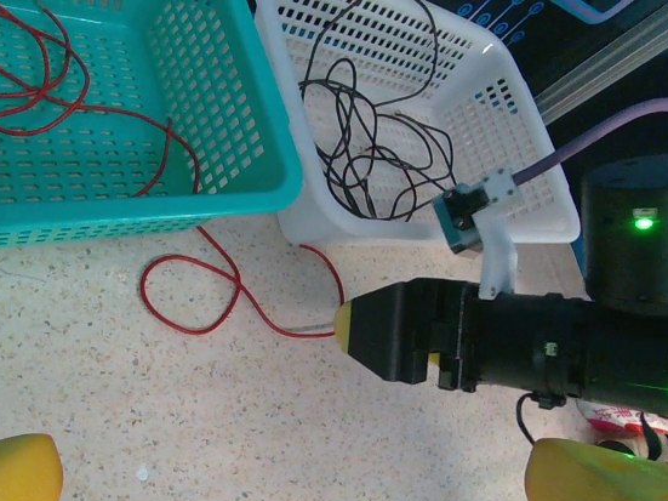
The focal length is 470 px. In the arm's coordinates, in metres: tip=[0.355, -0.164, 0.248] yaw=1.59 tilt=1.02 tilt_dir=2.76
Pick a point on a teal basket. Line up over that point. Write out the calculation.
Teal basket: at (186, 61)
Going straight down, the gripper lands at: (81, 489)
Offset right in the image: about 0.014 m
Offset up in the image: about 0.306 m
Image right, in the arm's axes = (cos(yaw), sin(yaw)) = (cos(1.59), sin(1.59)) = (-0.019, 1.000)
Image up, in the arm's axes = (-sin(yaw), cos(yaw)) = (-1.000, -0.019)
Move = offset right * image right + offset up * image up = 0.014 * (-0.019, 1.000) + 0.306 * (-1.000, -0.019) = (-0.306, 0.008) m
Target = tip + move = (0.355, -0.164) + (-0.306, 0.008) = (0.049, -0.156) m
Length of the move = sqrt((-0.306)^2 + 0.008^2) = 0.306 m
Lined up to begin with (within 0.02 m)? 0.306 >= 0.02, so no
